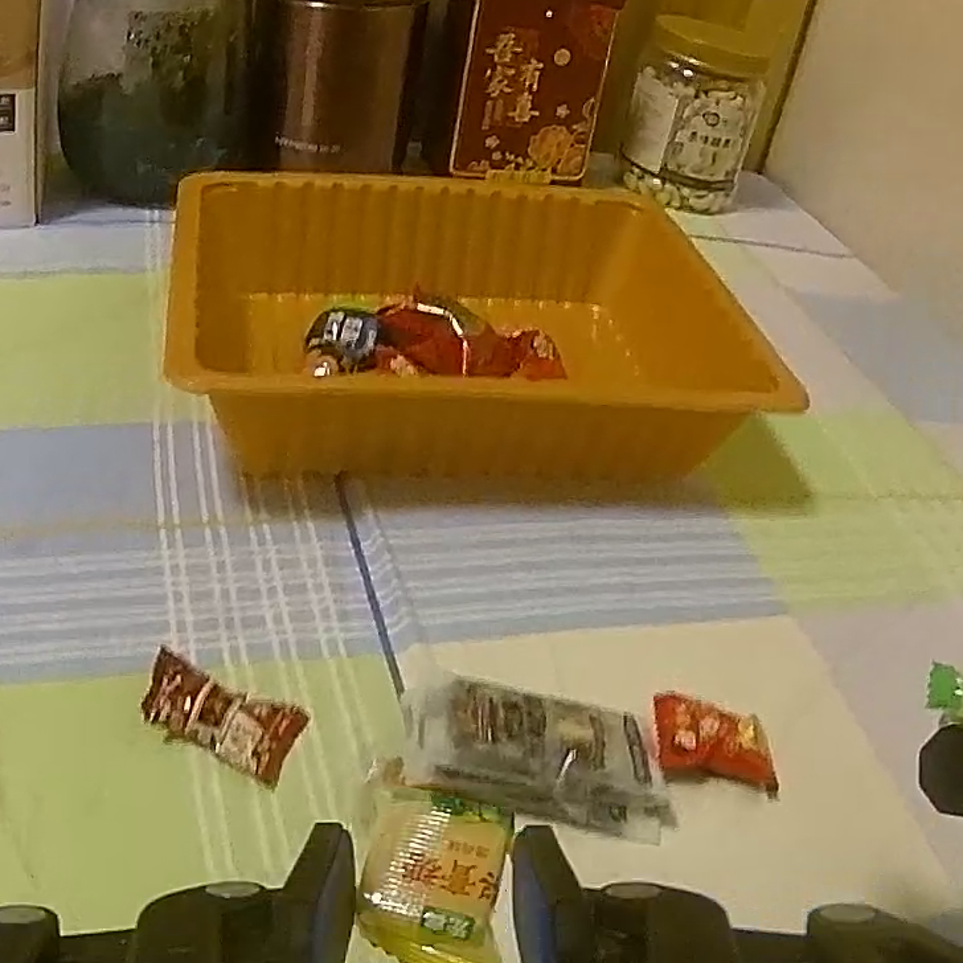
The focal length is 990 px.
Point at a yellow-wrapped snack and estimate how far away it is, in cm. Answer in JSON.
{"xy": [431, 896], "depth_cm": 14.9}
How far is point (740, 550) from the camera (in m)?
0.426
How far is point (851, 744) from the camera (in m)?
0.356
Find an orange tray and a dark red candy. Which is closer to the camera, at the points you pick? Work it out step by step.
Orange tray: pixel (729, 327), depth ≈ 44.8 cm
Dark red candy: pixel (226, 726), depth ≈ 31.2 cm
Compare the depths: 31.2 < 44.8
Answer: dark red candy
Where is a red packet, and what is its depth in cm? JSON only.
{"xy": [716, 744], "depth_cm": 32.3}
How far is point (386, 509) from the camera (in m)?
0.409
